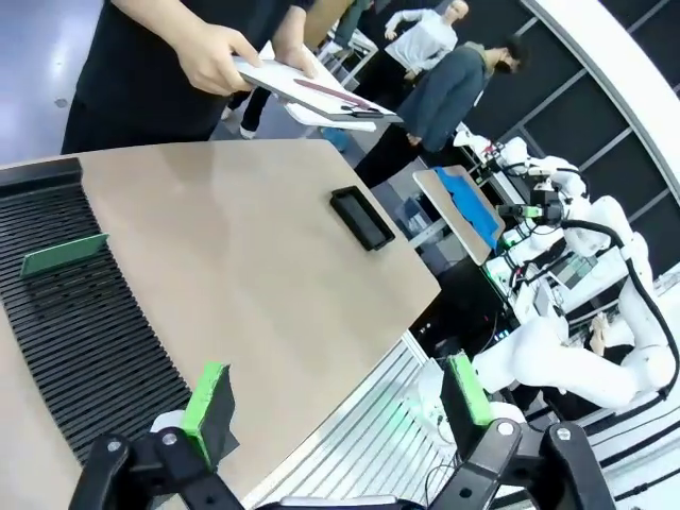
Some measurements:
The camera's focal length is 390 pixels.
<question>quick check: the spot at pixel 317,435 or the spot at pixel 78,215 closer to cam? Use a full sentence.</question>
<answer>Between the spot at pixel 317,435 and the spot at pixel 78,215, the lens is nearest to the spot at pixel 78,215.</answer>
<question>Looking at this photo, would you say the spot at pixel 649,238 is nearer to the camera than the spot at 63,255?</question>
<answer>nope</answer>
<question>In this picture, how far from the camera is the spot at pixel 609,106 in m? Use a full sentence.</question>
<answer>The distance from the camera to the spot at pixel 609,106 is 3.433 meters.</answer>
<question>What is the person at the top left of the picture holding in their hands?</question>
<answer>A clipboard with a pen</answer>
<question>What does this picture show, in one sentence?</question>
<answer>An open gripper with green pads is over a tan table with a black slotted rack and a small black tray, while people and white robot arms are visible in the background.</answer>
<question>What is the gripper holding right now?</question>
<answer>Nothing</answer>
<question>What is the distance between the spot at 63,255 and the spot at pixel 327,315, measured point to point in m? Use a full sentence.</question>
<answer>The Euclidean distance from the spot at 63,255 to the spot at pixel 327,315 measures 0.486 meters.</answer>
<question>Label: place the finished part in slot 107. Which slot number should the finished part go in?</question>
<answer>The finished part should go in slot 107.</answer>
